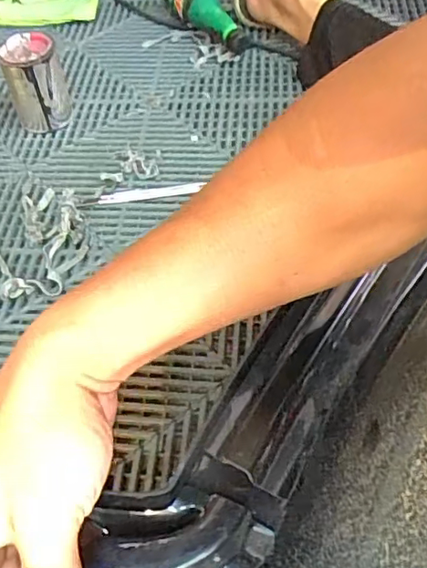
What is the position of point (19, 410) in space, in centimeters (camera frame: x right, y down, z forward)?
(-7.9, 5.1, 23.0)

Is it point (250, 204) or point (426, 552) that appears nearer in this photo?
point (250, 204)

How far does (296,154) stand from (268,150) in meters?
0.01

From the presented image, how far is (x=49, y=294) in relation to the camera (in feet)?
1.94

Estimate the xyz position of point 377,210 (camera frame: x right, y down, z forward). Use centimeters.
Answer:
(6.9, -3.1, 24.6)

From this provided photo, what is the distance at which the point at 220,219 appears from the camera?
0.24m

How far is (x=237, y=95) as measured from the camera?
2.583 ft

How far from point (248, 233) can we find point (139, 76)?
649mm

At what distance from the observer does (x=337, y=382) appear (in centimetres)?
32.9

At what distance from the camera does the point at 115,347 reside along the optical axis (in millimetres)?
241

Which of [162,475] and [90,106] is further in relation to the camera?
[90,106]

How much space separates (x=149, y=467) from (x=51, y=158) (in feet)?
1.41

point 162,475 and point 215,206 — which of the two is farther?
point 162,475

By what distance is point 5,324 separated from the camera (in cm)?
57.8

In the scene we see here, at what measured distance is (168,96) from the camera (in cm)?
79.3

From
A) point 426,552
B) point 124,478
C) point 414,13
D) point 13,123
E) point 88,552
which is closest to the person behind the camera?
point 88,552

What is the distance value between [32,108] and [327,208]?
1.990ft

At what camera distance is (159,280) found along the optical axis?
0.797 feet

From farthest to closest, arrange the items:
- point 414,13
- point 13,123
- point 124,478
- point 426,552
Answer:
1. point 414,13
2. point 13,123
3. point 124,478
4. point 426,552

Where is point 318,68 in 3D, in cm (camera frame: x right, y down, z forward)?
(14.0, -28.6, 77.5)

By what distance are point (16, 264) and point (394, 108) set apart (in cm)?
49.2

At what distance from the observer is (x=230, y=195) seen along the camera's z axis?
0.25 m

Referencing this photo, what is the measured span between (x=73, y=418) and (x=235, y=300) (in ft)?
0.28
